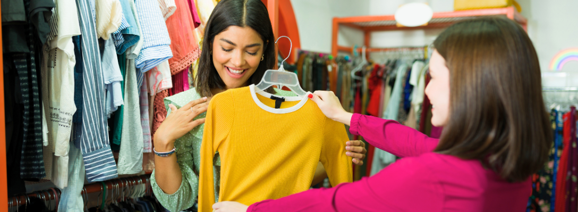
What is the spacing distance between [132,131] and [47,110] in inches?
14.0

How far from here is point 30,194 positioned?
59.8 inches

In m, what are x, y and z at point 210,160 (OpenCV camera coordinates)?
(-0.26, 0.18, 1.23)

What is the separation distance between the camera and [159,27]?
172cm

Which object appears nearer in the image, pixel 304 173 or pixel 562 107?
pixel 304 173

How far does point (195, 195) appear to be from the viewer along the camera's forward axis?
55.3 inches

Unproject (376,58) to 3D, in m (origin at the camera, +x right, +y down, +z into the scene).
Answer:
(1.06, -0.57, 4.49)

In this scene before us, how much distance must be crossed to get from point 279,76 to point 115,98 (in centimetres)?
76

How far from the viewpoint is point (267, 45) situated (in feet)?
5.09

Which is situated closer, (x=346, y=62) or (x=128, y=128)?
(x=128, y=128)

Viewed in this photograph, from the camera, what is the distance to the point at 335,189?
0.94m

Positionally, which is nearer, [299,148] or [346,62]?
[299,148]

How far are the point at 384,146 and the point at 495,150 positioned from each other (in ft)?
1.77

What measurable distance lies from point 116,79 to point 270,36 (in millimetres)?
689

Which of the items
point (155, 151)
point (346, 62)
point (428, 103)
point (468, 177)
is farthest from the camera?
point (346, 62)

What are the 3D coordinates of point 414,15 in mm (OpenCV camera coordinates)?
(1180, -859, 3520)

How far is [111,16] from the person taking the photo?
153cm

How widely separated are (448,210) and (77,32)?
1.39 m

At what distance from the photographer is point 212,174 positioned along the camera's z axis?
1226 mm

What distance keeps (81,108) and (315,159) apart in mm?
968

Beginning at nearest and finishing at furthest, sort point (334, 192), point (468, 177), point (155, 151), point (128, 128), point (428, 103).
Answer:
point (468, 177)
point (334, 192)
point (155, 151)
point (128, 128)
point (428, 103)

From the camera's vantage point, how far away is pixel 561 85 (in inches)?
116

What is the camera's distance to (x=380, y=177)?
2.87ft
